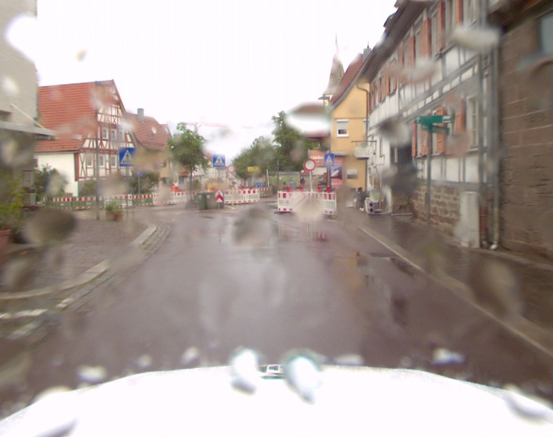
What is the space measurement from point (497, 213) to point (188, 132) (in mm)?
24679

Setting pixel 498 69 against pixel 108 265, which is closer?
pixel 108 265

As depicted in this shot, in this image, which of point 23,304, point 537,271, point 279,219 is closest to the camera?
point 23,304

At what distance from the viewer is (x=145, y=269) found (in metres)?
8.43

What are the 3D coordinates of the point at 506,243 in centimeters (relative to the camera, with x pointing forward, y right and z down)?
(976, 463, 47)

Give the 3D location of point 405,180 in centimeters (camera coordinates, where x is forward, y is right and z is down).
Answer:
(2008, 542, -162)

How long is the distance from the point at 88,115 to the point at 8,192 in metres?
37.6

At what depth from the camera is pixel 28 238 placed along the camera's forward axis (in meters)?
12.3

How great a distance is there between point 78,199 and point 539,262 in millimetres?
33175

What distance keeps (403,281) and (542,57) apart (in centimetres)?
500

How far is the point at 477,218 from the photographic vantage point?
33.9ft

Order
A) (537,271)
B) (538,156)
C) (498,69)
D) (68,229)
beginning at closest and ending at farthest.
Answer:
(537,271) < (538,156) < (498,69) < (68,229)

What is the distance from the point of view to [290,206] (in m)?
23.1

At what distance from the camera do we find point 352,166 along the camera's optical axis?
1354 inches

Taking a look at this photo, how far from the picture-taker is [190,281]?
7363mm

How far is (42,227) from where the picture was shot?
469 inches

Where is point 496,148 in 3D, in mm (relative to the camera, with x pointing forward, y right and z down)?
(9761, 4503, -1441)

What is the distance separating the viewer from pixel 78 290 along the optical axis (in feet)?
22.7

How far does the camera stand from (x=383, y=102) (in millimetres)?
21518

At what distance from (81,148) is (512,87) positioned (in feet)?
132

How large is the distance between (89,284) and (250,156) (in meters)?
49.9

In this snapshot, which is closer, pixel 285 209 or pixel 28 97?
pixel 28 97

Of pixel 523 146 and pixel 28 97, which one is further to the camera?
pixel 28 97
